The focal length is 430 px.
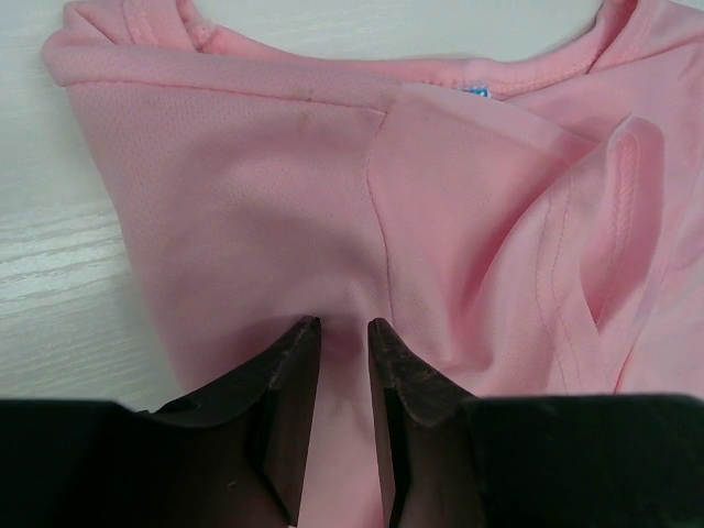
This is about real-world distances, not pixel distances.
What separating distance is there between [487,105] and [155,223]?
120mm

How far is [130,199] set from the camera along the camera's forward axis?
11.9 centimetres

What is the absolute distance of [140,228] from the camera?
12.0cm

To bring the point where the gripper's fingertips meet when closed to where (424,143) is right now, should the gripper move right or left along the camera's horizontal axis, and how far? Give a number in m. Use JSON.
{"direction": "right", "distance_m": 0.030}

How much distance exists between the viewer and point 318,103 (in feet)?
0.44

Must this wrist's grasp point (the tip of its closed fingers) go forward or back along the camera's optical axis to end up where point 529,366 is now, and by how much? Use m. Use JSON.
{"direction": "forward", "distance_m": 0.028}

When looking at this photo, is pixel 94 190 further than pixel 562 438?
Yes

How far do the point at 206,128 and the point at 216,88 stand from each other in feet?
0.04

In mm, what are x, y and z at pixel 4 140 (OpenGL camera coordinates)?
(-90, 33, -109)

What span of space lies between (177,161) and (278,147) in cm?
3.0

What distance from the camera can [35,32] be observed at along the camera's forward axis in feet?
0.36

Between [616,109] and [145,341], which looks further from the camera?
[616,109]

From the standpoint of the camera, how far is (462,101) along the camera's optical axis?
152 millimetres

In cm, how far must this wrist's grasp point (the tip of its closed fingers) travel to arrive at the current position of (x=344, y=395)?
2.9

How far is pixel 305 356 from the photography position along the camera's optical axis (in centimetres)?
11.9

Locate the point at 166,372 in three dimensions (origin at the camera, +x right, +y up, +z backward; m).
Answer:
(-0.059, -0.032, -0.133)

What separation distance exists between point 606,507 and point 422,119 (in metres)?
0.14

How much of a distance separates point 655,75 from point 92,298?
23.6cm

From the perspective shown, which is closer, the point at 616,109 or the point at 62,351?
the point at 62,351

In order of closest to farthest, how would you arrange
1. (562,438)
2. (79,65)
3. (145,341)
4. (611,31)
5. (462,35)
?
(562,438)
(79,65)
(145,341)
(462,35)
(611,31)

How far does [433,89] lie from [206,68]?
0.07 m

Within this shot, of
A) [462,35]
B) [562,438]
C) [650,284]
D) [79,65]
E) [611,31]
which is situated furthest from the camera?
[650,284]

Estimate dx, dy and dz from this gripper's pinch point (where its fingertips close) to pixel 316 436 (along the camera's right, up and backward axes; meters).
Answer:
(-0.008, -0.043, -0.003)

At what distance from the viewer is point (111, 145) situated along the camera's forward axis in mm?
116

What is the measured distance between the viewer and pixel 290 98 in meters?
0.13

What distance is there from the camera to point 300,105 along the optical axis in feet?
0.43

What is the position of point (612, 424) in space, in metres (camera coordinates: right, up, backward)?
(0.020, -0.012, -0.033)
